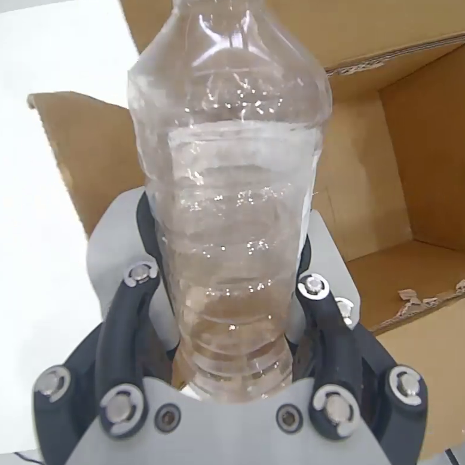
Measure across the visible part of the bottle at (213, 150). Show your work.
Actual size ~ 5.4 cm
Opposite edges: (138, 150), (320, 150)
Size in pixels = 320 - 138 = 182 px
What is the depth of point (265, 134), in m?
0.074
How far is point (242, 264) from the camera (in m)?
0.088
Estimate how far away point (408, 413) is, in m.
0.061
